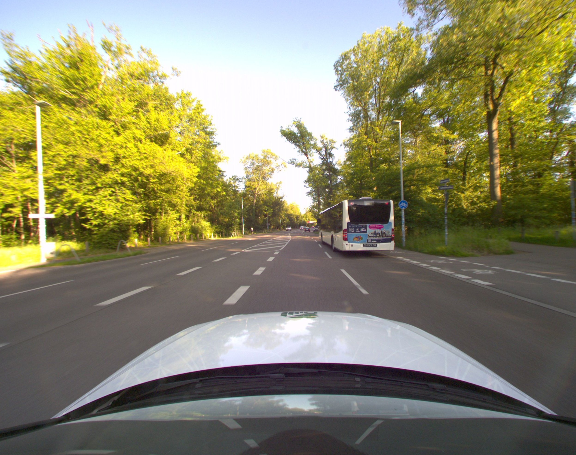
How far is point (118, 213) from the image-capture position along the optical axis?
16.6m

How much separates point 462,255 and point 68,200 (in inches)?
998

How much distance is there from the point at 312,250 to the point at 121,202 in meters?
15.7

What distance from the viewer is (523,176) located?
19.4 m

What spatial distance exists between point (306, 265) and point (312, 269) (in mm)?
1011

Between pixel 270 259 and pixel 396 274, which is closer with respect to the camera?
pixel 396 274

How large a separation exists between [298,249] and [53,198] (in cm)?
1742

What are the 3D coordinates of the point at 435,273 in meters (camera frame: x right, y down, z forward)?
(4.76, 1.48, 7.07)

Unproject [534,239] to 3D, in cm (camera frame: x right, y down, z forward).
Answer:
(1516, 71, 1322)

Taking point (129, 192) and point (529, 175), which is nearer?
point (129, 192)

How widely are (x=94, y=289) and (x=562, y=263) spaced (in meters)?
15.9

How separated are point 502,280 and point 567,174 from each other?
2991 centimetres

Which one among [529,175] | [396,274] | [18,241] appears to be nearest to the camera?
[396,274]

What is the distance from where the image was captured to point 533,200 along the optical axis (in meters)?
16.2

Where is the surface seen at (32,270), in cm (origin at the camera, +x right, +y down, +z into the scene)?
(-1091, 181, 1001)

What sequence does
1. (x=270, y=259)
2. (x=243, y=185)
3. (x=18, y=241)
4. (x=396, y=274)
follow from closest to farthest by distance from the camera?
(x=396, y=274)
(x=270, y=259)
(x=18, y=241)
(x=243, y=185)

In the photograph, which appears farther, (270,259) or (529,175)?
(529,175)

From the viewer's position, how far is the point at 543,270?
7.11m

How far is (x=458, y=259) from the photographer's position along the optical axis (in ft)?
32.5

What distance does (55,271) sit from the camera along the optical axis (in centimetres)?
922

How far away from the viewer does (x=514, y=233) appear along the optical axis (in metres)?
15.0

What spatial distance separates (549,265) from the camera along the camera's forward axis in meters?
7.88

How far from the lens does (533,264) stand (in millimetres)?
8205
